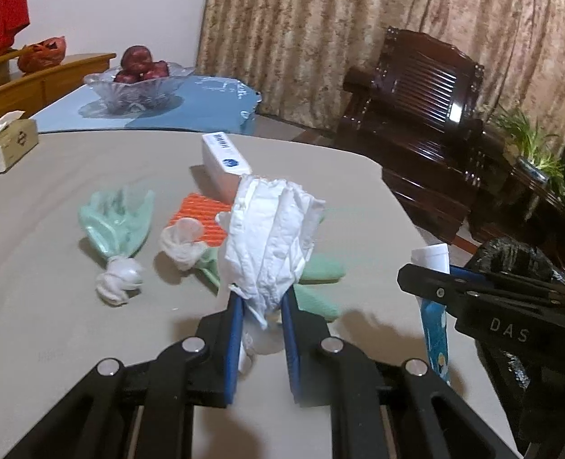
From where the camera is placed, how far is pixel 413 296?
267mm

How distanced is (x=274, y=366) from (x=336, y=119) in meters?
2.147

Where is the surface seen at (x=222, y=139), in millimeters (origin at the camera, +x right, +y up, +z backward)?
(-75, 113, -333)

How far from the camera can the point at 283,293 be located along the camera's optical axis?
0.355 feet

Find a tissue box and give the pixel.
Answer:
(7, 146)

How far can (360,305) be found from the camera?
247 mm

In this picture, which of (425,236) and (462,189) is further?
(425,236)

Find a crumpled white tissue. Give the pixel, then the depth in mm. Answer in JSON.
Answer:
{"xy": [271, 241], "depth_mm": 111}

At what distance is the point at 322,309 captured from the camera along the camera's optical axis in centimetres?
22.2

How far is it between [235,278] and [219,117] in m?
0.528

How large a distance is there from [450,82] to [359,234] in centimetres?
172.7

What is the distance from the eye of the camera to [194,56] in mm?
2064

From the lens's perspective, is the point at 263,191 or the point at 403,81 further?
the point at 403,81

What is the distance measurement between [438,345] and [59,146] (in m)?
0.591

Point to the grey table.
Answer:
(11, 291)

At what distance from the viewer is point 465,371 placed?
20.0 centimetres

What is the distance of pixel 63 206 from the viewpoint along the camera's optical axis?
0.260 m

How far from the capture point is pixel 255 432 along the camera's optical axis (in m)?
0.146

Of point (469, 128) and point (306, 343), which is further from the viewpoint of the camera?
point (469, 128)

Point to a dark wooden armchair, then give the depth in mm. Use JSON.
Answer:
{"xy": [418, 110], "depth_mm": 1508}

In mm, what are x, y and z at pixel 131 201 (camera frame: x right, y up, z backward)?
(-177, 33, -292)
